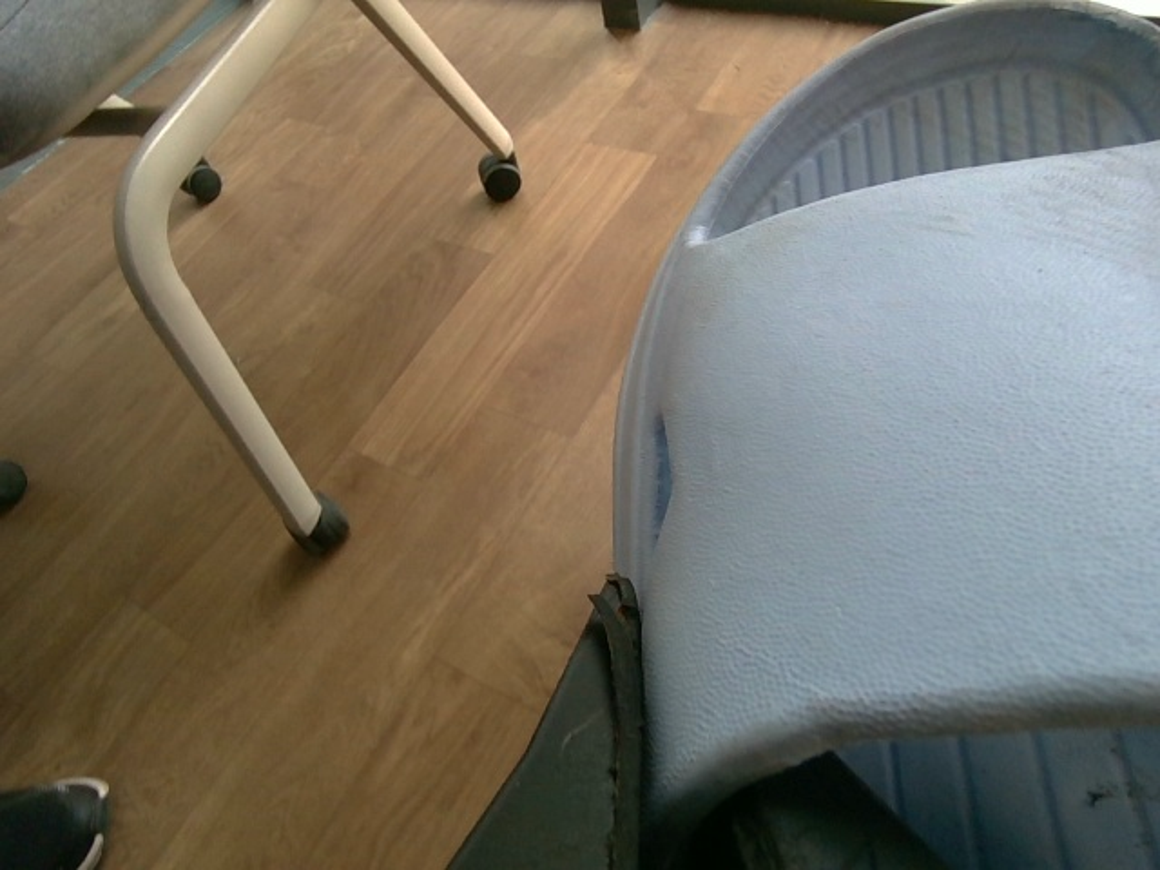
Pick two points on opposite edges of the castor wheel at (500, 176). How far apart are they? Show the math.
Real size ≈ 5.2 cm
Endpoints: (493, 155), (508, 199)
Size in pixels = √((508 − 493)² + (199 − 155)²) = 46 px
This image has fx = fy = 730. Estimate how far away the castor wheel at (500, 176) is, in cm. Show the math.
Depth = focal length × real size / size in pixels = 730 × 5.2 / 46 = 82.5 cm
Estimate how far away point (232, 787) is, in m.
0.569
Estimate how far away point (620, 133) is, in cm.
89.9
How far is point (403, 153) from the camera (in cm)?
98.8
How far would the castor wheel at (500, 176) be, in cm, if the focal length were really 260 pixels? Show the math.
Depth = focal length × real size / size in pixels = 260 × 5.2 / 46 = 29.4 cm
